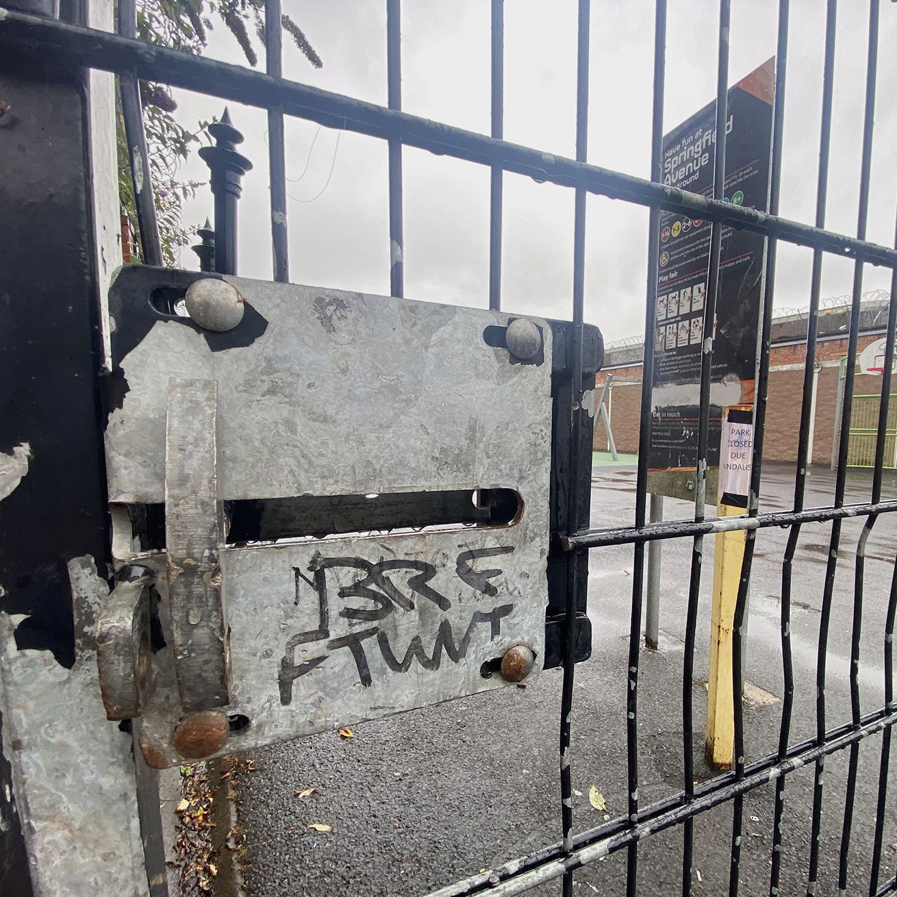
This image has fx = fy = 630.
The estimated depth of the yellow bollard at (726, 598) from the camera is 178 cm.
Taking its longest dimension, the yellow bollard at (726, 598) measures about 103 cm.
